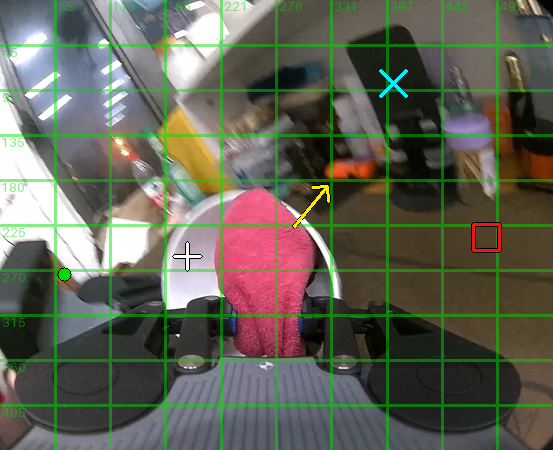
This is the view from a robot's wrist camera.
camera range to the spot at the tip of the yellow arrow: 329 mm
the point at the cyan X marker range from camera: 180 mm
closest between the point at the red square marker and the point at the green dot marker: the point at the red square marker
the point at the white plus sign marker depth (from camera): 180 mm
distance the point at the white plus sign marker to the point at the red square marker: 230 mm
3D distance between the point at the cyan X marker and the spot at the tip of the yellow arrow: 168 mm
